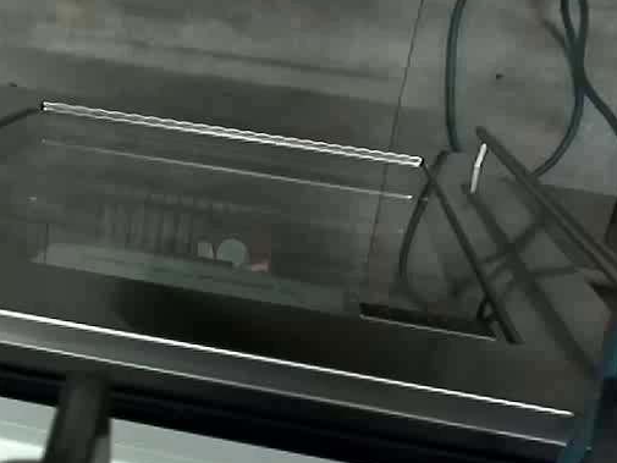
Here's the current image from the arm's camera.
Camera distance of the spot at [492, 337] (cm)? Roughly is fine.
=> About 53 centimeters
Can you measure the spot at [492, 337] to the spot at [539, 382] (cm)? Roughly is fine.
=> About 5 centimeters
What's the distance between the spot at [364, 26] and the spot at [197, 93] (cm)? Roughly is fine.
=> About 23 centimeters
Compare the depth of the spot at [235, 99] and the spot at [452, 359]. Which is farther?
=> The spot at [235, 99]
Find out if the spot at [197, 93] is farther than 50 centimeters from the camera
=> Yes
